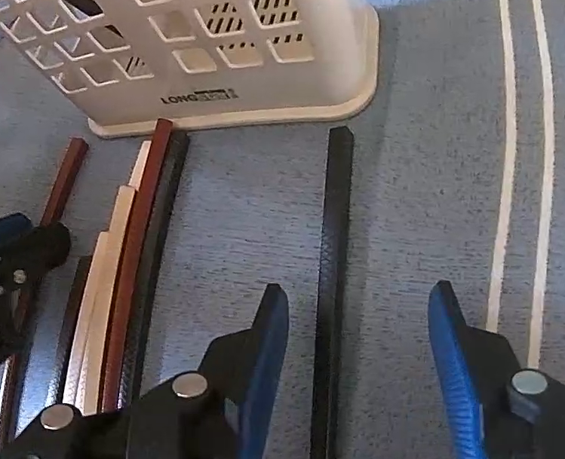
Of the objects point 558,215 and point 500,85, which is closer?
point 558,215

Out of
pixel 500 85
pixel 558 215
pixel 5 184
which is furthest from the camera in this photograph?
pixel 5 184

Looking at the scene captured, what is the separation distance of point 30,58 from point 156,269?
96 mm

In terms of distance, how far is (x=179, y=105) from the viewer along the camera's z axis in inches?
6.85

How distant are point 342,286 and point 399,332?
2.3 centimetres

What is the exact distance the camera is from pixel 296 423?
0.130m

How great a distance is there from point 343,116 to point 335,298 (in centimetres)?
6.5

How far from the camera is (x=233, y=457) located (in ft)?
0.235

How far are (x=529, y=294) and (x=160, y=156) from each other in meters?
0.140

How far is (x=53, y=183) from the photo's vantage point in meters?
0.196

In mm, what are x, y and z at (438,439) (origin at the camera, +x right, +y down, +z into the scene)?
(41, 60, 116)

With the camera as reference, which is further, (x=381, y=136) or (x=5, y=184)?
(x=5, y=184)

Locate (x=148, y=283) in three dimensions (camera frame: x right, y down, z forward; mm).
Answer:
(-48, 20, 161)

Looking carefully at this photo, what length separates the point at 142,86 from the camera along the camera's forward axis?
165mm

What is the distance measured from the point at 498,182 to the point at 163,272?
0.118 meters

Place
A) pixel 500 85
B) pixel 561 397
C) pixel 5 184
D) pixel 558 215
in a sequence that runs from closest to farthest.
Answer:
pixel 561 397 < pixel 558 215 < pixel 500 85 < pixel 5 184

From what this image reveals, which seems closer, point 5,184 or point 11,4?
point 11,4

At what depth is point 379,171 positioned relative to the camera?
0.494ft

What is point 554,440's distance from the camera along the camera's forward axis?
0.059 m

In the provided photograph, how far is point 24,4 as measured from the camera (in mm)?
126

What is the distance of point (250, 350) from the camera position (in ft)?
0.314

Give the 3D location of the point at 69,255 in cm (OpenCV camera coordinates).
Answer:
(-8.8, 1.2, 17.8)

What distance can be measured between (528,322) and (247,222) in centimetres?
9.6
